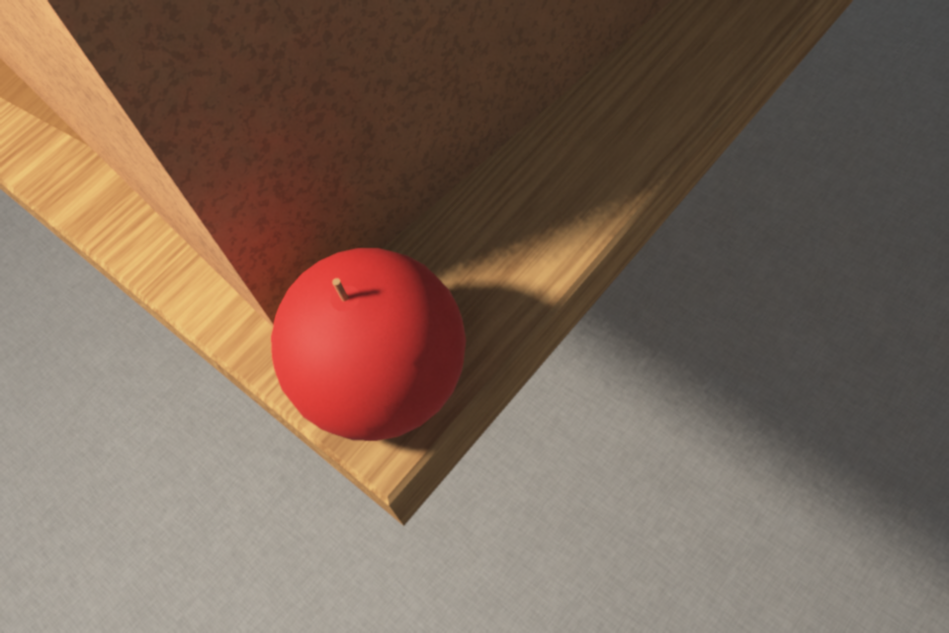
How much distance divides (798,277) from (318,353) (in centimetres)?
91.0

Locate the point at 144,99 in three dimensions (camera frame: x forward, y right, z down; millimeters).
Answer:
(254, -94, -62)

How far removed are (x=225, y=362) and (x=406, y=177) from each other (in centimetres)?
10.4

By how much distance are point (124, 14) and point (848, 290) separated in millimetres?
988

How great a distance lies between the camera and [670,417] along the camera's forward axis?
1016 mm

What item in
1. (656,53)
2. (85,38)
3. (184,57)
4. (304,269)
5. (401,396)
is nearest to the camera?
(85,38)

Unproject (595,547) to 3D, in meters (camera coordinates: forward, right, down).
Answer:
(0.956, 0.129, 0.247)

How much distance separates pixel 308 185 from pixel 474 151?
3.49 inches

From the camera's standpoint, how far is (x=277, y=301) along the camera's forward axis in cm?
34.9

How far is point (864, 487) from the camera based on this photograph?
94.5cm

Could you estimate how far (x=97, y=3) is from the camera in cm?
22.8

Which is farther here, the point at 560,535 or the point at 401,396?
the point at 560,535

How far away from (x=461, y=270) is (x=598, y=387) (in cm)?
70.7

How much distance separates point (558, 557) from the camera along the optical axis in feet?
3.139

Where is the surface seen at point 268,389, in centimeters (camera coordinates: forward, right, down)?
(35.2, -8.1, 2.9)

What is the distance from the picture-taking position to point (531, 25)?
14.17 inches

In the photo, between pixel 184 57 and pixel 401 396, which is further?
pixel 401 396

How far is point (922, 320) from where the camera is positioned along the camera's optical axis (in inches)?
40.50

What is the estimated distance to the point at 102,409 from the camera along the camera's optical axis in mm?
1138

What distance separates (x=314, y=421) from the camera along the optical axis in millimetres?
304

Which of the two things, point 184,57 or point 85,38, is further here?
point 184,57

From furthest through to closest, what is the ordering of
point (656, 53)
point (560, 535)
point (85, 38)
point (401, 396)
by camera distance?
1. point (560, 535)
2. point (656, 53)
3. point (401, 396)
4. point (85, 38)

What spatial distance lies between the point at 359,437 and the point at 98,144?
0.192m
